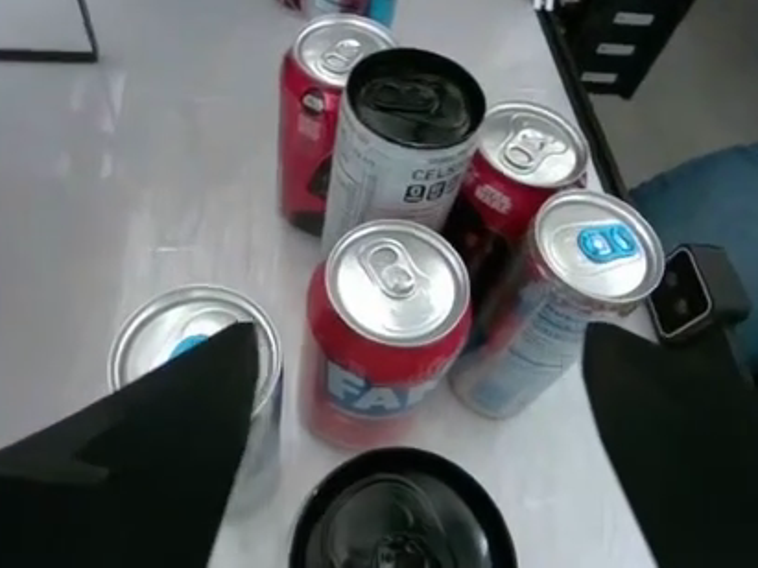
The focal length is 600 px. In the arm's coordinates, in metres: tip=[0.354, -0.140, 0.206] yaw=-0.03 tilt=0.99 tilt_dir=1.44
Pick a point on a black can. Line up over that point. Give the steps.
Black can: pixel (399, 511)
Spot straight below the gripper: (367, 441)
Offset right in the picture ≈ 0.009 m
Offset up in the picture ≈ -0.017 m
Picture right, in the arm's axes = (cos(yaw), sin(yaw)) = (cos(-0.03), sin(-0.03)) = (1.000, -0.030)
Picture up, in the arm's axes = (-sin(yaw), cos(yaw)) = (0.030, 1.000)
Move = offset right * picture right + offset up * picture up = 0.009 * (1.000, -0.030) + (-0.017) * (0.030, 1.000) = (0.008, -0.017) m
Target = tip + move = (0.354, -0.140) + (0.008, -0.017) = (0.362, -0.157) m
Distance to move = sqrt(0.008^2 + (-0.017)^2) = 0.019 m
Lined up already (within 0.02 m)? 0.019 < 0.02, so yes
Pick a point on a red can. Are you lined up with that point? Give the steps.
Red can: pixel (386, 292)
Spot straight below the gripper: (367, 441)
Offset right in the picture ≈ 0.012 m
Offset up in the picture ≈ 0.064 m
Picture right, in the arm's axes = (cos(yaw), sin(yaw)) = (cos(-0.03), sin(-0.03)) = (1.000, -0.030)
Picture up, in the arm's axes = (-sin(yaw), cos(yaw)) = (0.030, 1.000)
Move = offset right * picture right + offset up * picture up = 0.012 * (1.000, -0.030) + 0.064 * (0.030, 1.000) = (0.014, 0.064) m
Target = tip + move = (0.354, -0.140) + (0.014, 0.064) = (0.368, -0.076) m
Distance to move = sqrt(0.014^2 + 0.064^2) = 0.066 m
Lined up (within 0.02 m)? 0.066 >= 0.02, so no
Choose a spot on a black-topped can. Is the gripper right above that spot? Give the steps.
Black-topped can: pixel (412, 104)
Spot straight below the gripper: (367, 441)
Offset right in the picture ≈ 0.017 m
Offset up in the picture ≈ 0.129 m
Picture right, in the arm's axes = (cos(yaw), sin(yaw)) = (cos(-0.03), sin(-0.03)) = (1.000, -0.030)
Picture up, in the arm's axes = (-sin(yaw), cos(yaw)) = (0.030, 1.000)
Move = offset right * picture right + offset up * picture up = 0.017 * (1.000, -0.030) + 0.129 * (0.030, 1.000) = (0.021, 0.128) m
Target = tip + move = (0.354, -0.140) + (0.021, 0.128) = (0.375, -0.012) m
Distance to move = sqrt(0.021^2 + 0.128^2) = 0.130 m
Lined up (within 0.02 m)? 0.130 >= 0.02, so no
